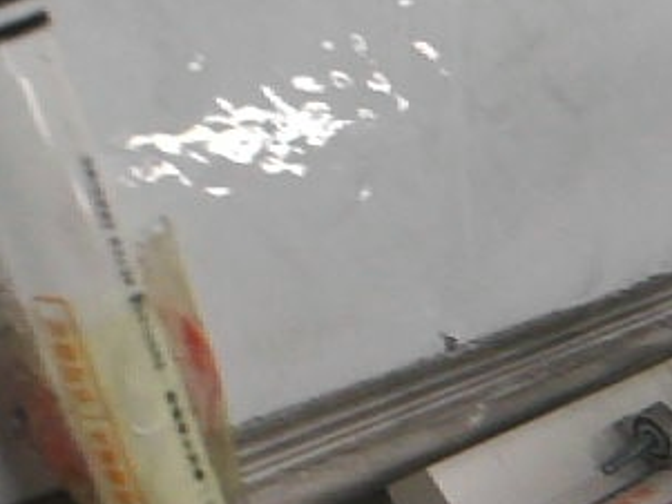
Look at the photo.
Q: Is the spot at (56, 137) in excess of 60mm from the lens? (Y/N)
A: Y
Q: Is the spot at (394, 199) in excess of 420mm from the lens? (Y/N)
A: N
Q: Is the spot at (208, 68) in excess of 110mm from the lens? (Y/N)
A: Y
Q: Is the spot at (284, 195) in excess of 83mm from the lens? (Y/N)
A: Y
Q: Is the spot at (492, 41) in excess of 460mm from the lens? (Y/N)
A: N
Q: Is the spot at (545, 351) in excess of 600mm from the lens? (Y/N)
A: N
